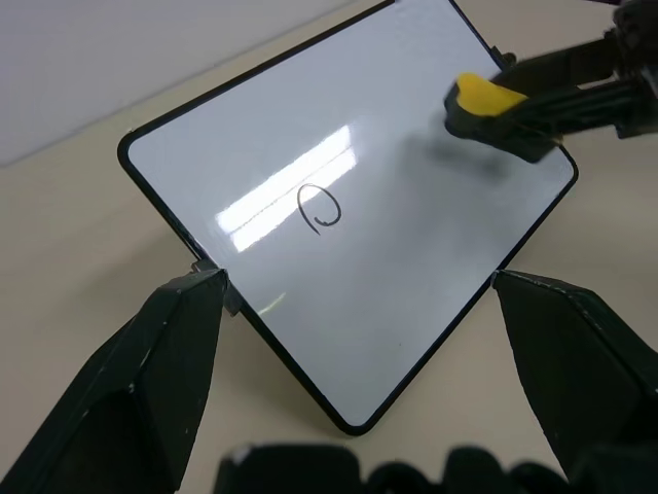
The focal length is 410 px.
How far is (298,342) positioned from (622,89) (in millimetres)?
203

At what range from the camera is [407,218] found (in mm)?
256

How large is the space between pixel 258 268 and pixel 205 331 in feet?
0.424

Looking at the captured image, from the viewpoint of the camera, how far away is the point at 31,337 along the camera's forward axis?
298mm

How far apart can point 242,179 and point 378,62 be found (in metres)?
0.133

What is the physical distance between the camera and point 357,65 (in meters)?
0.268

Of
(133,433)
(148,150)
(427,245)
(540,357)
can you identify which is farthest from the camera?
(427,245)

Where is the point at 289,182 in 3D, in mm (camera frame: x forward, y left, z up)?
(233, 23, 39)

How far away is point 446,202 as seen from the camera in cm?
27.0

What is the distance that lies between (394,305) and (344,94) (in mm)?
138

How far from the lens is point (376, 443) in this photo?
217 mm

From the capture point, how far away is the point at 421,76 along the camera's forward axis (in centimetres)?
28.7

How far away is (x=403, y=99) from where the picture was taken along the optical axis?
276mm

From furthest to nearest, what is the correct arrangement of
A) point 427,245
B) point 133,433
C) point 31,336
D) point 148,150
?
point 31,336 > point 427,245 > point 148,150 > point 133,433

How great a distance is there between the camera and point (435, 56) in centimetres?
29.7

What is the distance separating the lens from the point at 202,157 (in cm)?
21.8

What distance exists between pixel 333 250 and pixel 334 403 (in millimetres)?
84

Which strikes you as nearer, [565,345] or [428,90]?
[565,345]

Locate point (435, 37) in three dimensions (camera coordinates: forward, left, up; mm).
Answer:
(301, -81, 161)

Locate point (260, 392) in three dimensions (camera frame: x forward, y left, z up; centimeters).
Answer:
(23.5, 4.0, -8.3)

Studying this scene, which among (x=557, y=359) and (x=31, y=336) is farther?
(x=31, y=336)

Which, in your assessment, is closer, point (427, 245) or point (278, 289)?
point (278, 289)

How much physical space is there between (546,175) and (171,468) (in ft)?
1.077
